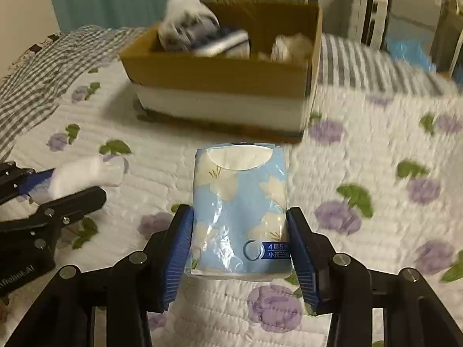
For the light blue tissue pack, the width is 4 cm.
